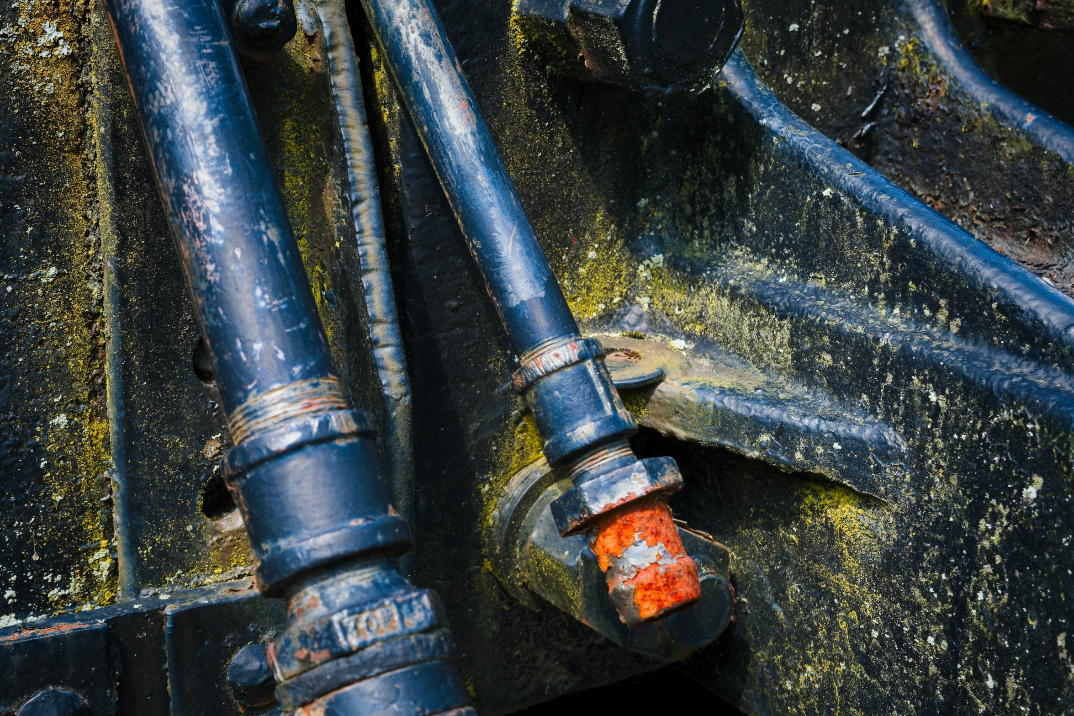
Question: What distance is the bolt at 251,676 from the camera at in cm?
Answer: 58.8cm

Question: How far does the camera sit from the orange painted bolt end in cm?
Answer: 56.3cm

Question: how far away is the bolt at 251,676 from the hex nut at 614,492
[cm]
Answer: 17.0cm

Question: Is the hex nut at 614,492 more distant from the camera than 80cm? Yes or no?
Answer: No

